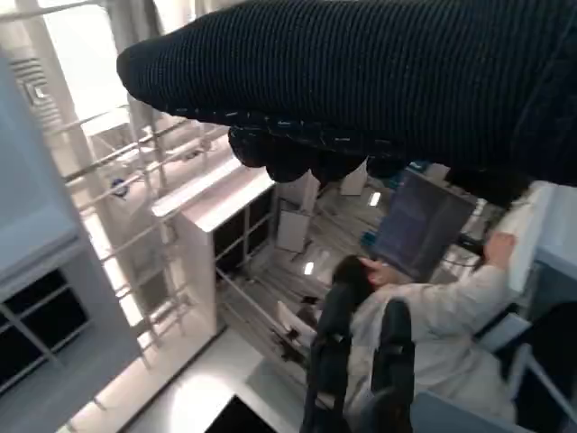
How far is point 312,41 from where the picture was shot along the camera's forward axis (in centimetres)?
6.0

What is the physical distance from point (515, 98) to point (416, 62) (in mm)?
15

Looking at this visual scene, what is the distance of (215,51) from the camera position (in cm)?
6.9

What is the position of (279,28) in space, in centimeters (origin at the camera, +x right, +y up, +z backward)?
(-0.1, 3.2, -6.3)

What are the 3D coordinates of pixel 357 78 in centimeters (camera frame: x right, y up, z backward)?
(1.1, 2.2, -5.9)

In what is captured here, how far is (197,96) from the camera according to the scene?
0.07 m

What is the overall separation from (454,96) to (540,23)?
12mm

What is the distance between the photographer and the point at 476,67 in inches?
2.02

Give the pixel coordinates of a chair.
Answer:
(548, 385)

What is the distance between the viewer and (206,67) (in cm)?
7.1

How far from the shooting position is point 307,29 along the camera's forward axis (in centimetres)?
6.0

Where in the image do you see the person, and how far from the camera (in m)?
(423, 315), 0.950 m

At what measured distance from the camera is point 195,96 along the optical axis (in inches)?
2.94

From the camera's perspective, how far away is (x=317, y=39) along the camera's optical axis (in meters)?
0.06

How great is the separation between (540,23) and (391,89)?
2.0 centimetres
